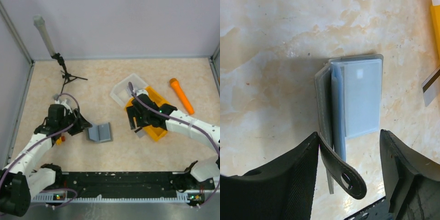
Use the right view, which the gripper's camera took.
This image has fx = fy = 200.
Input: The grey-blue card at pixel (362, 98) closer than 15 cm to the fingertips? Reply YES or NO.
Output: YES
